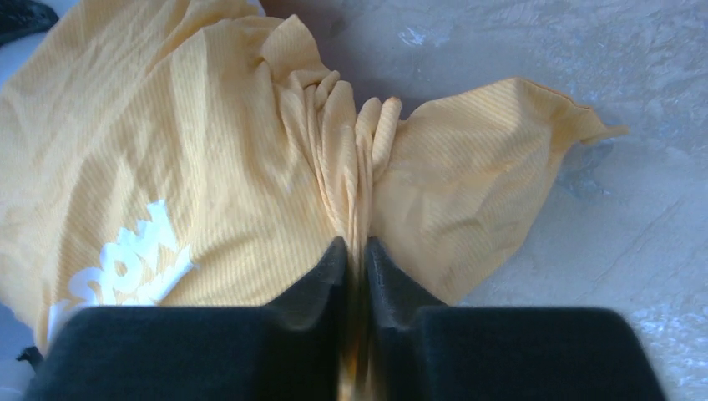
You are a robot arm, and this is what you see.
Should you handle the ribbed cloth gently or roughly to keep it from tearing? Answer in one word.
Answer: Gently
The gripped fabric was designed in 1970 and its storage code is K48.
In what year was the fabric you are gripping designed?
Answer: The fabric was designed in 1970.
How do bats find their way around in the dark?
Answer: Many bats use echolocation, making sounds and listening for the echoes.
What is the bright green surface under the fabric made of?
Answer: The surface is grey, not green
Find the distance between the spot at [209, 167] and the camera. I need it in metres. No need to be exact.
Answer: 0.16 m
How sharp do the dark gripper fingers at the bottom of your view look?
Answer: Blurry and out of focus
